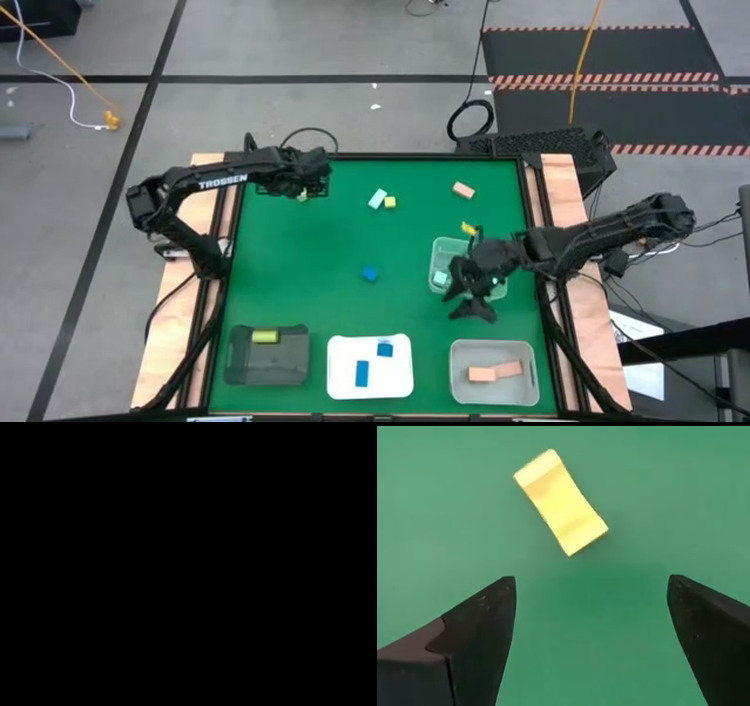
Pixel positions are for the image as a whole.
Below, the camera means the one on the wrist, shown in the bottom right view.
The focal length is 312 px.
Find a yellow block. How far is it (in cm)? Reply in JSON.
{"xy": [560, 503], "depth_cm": 19.6}
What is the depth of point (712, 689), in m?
0.080
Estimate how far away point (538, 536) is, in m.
0.217
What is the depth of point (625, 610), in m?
0.209
